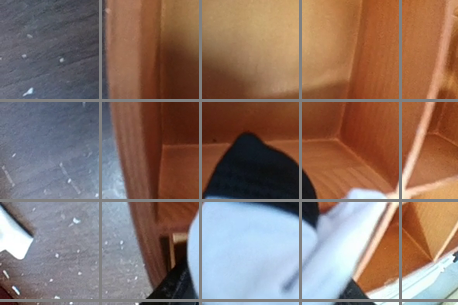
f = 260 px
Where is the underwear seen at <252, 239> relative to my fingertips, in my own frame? 0.001 m left, 0.038 m up and 0.022 m back
